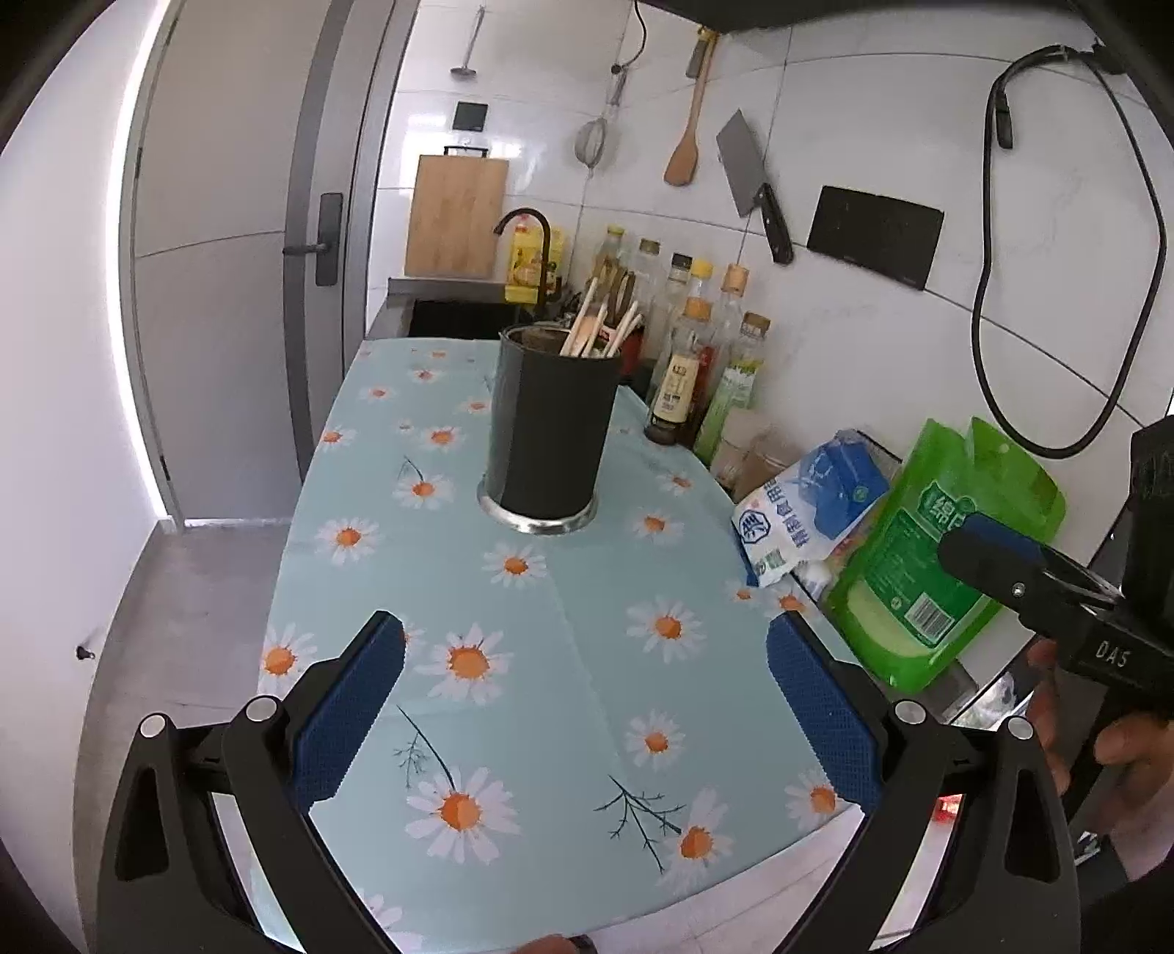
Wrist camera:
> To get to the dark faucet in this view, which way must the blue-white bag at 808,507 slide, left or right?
left
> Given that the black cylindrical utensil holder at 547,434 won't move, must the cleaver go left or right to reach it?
left
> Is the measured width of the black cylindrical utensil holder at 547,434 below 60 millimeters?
no
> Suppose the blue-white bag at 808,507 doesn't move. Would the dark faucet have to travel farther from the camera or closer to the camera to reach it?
closer
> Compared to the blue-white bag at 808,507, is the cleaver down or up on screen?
up
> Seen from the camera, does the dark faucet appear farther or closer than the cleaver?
farther
